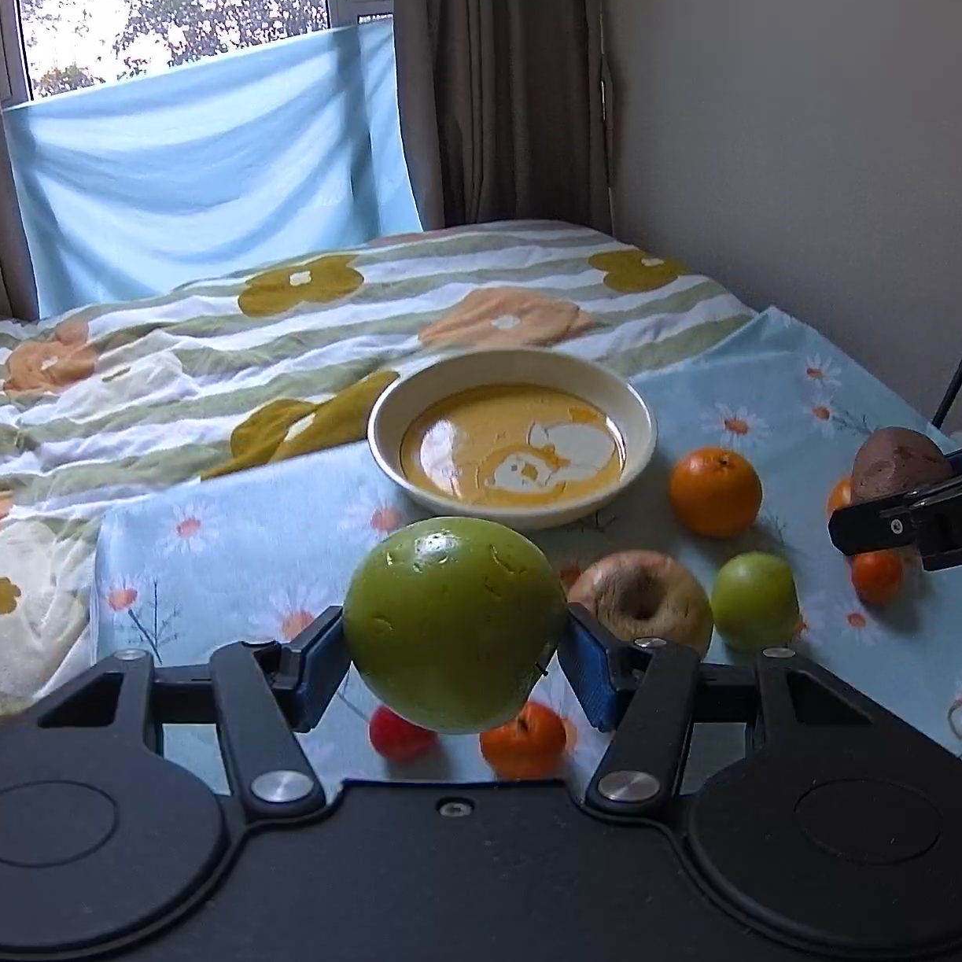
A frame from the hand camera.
**Question:** would the green apple at <454, 612> be more than 2 centimeters across
**Answer:** yes

**Question:** Between the cream bowl and the green apple at <454, 612>, which is at greater depth?
**Answer:** cream bowl

